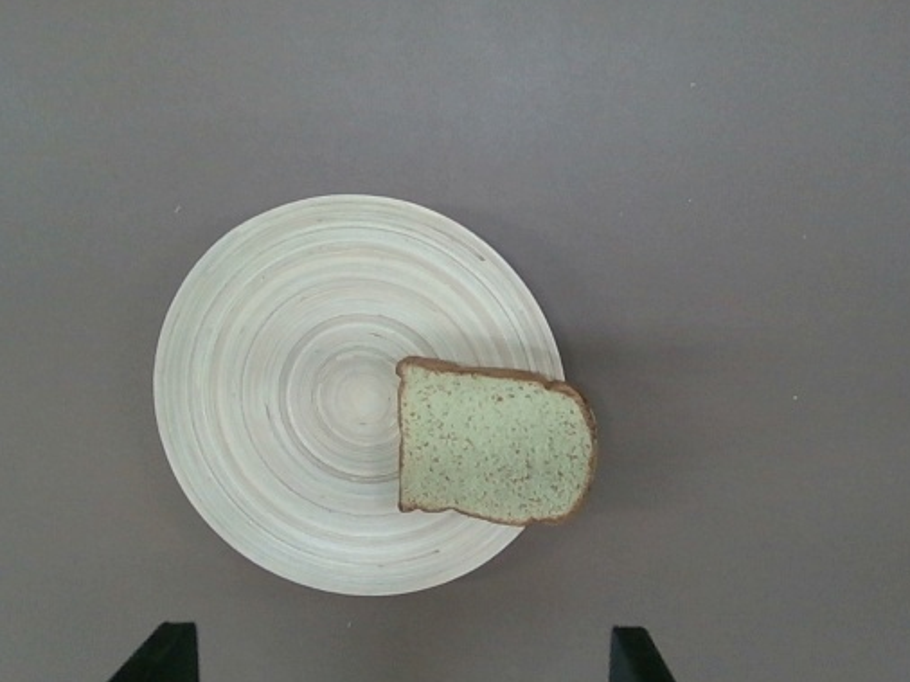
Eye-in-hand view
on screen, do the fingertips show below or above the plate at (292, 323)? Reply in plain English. The fingertips appear below the plate at (292, 323) in the photo.
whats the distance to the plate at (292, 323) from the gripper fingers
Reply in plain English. From the fingertips, the distance to the plate comes to 0.375 meters.
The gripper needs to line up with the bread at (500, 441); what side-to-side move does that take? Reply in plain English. Measured left/right from the fingertips, the bread at (500, 441) sits 0.044 meters right.
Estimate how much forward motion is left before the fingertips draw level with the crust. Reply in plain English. The along-axis distance from the fingertips to the crust works out to 0.337 meters.
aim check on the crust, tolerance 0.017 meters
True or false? False
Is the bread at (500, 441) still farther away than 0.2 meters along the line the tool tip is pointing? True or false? True
